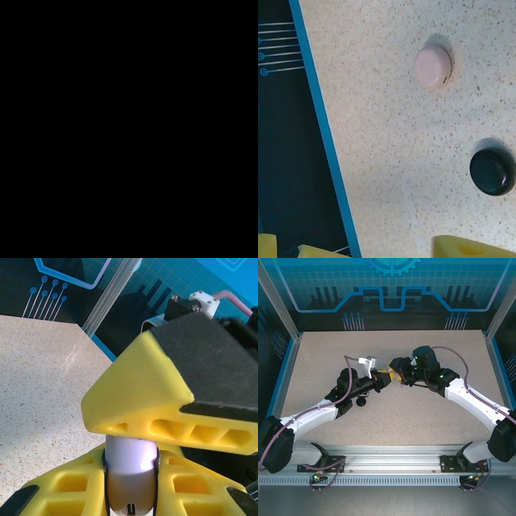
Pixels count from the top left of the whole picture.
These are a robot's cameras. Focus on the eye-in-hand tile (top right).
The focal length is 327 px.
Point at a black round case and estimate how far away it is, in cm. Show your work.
Location: (493, 171)
Opposite edges: (482, 148), (505, 193)
Size in pixels = √((505 - 482)² + (193 - 148)²) = 51 px
Real size ≈ 4.9 cm
Distance = focal length × real size / size in pixels = 327 × 4.9 / 51 = 31.4 cm
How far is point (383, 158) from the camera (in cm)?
52.8
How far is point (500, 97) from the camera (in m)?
0.318
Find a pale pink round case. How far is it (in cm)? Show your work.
Location: (433, 66)
Opposite edges: (433, 46), (433, 87)
Size in pixels = 87 - 46 = 41 px
Real size ≈ 4.5 cm
Distance = focal length × real size / size in pixels = 327 × 4.5 / 41 = 35.9 cm
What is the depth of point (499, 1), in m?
0.300
